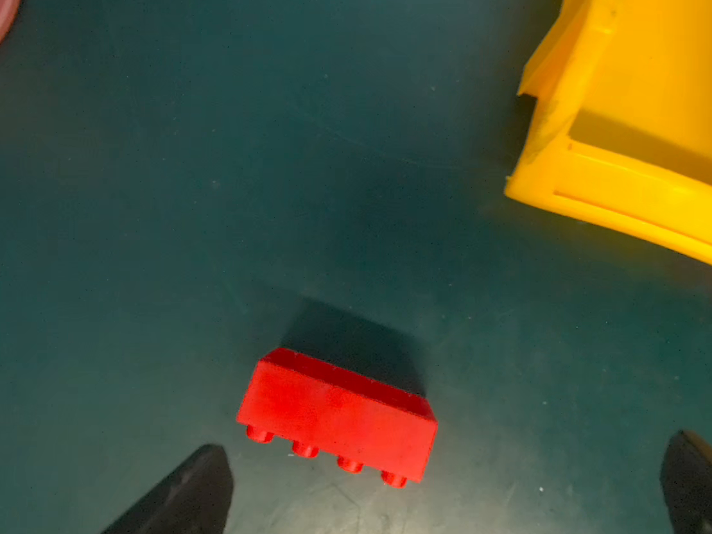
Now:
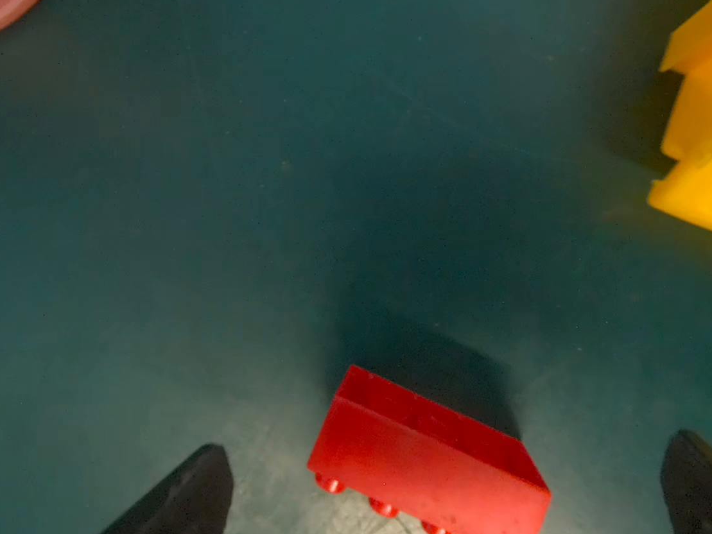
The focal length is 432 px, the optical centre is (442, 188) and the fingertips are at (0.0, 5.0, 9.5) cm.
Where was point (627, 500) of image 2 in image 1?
[516, 439]
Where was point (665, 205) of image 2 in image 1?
[516, 194]
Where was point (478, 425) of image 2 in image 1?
[387, 386]
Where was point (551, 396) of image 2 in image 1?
[448, 359]
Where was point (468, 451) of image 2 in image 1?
[369, 395]
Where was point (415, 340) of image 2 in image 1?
[332, 322]
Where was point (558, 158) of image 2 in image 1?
[442, 166]
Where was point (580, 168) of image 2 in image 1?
[460, 173]
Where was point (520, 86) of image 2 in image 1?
[409, 111]
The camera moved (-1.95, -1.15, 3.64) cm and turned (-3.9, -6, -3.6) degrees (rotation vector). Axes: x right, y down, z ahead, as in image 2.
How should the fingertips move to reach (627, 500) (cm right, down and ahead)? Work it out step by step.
Same point in image 1: (516, 439)
Lens distortion: small
Corrected for the turn = (516, 439) rotated by (3.9, 6, 3.6) degrees = (545, 411)
Parallax in y = 411 - 500 = -89 px
Pixels from centre = 411 - 188 = 223 px
Depth = (focal length × move down - pixels from centre × move ahead) / parallax = (432 × (-1.15) - 223 × 3.64) / (-89) = (-496.8 - 811.72) / (-89) = -1308.52 / (-89) = 14.7 cm
Right of the camera ≈ 6.3 cm
Down from the camera ≈ 10.0 cm
Offset = (right, down, depth) - fingertips = (6.3, 10.0, 14.7) - (0.0, 5.0, 9.5) = (6.3, 5.0, 5.2) cm
If I closed now, would that point be between the fingertips? no
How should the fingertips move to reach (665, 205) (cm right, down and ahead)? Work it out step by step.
Same point in image 1: (516, 194)
Lens distortion: small
Corrected for the turn = (516, 194) rotated by (3.9, 6, 3.6) degrees = (564, 171)
Parallax in x = 564 - 665 = -101 px
Pixels from centre = 564 - 442 = 122 px
Depth = (focal length × move right - pixels from centre × move ahead) / parallax = (432 × (-1.95) - 122 × 3.64) / (-101) = (-842.4 - 444.08) / (-101) = -1286.48 / (-101) = 12.7 cm
Right of the camera = (x - centre x) × depth / focal length = (665 - 442) × 12.7 / 432 = 6.6 cm
Down from the camera = (y - centre y) × depth / focal length = (205 - 188) × 12.7 / 432 = 0.5 cm
Offset = (right, down, depth) - fingertips = (6.6, 0.5, 12.7) - (0.0, 5.0, 9.5) = (6.6, -4.5, 3.2) cm
If I closed now, would that point be between the fingertips? no
